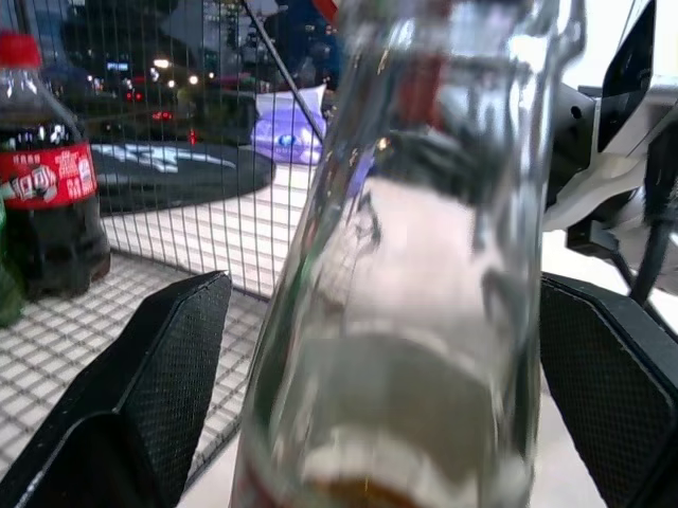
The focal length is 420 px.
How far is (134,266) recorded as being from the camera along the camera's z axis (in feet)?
1.118

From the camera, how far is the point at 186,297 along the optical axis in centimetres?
7.7

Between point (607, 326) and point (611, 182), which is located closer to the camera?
point (607, 326)

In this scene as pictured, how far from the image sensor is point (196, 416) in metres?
0.078

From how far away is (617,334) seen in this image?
67 millimetres

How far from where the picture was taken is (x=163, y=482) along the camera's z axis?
0.064 m

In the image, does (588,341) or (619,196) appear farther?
(619,196)

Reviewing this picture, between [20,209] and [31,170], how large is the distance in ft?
0.082

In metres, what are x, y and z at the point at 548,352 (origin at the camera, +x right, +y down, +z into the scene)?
(0.043, 0.020, 0.086)

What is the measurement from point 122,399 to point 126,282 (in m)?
0.295

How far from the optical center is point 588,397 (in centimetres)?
7.2

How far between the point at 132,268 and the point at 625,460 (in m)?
0.348

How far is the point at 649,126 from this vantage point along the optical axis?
155mm

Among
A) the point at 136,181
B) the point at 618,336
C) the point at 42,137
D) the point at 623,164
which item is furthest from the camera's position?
the point at 136,181

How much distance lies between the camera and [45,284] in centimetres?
27.7

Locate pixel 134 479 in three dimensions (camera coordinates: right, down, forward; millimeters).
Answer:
(-31, 34, 62)

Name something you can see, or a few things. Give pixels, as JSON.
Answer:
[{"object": "bottle", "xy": [424, 318]}]

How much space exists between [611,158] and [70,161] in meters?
0.293
